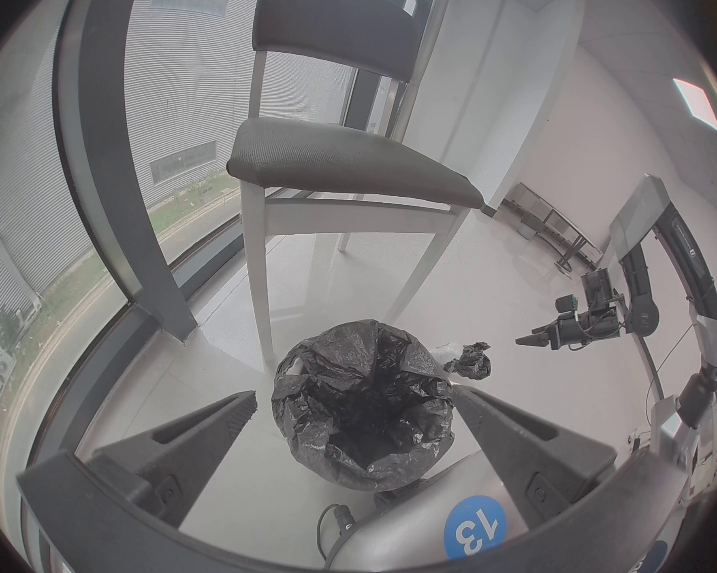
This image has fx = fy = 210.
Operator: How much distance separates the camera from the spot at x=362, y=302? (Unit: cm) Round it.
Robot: 67
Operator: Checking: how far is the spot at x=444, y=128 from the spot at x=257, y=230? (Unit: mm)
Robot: 3151
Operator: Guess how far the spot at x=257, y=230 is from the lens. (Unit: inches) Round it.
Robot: 9
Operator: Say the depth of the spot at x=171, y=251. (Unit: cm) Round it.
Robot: 45
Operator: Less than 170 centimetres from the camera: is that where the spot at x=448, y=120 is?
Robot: No.
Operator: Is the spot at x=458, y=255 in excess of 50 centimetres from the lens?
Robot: Yes.
